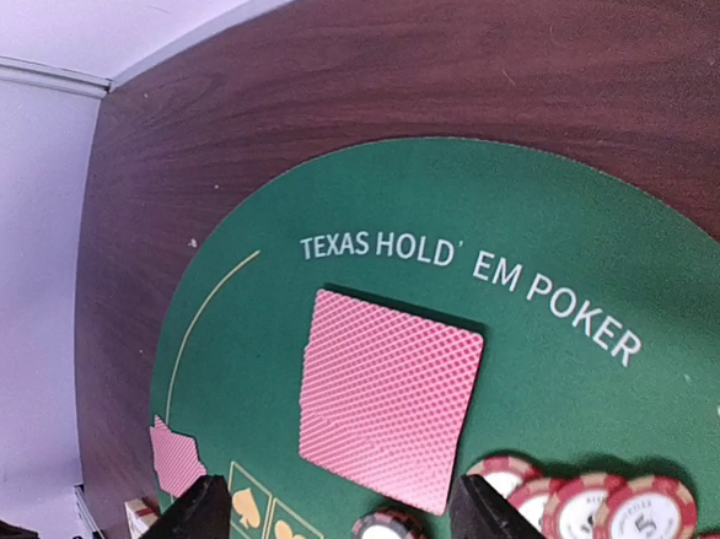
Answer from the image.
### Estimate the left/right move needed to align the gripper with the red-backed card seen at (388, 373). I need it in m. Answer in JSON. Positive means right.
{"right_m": 0.023}

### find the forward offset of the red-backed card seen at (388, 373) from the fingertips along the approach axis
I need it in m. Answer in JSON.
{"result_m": 0.085}

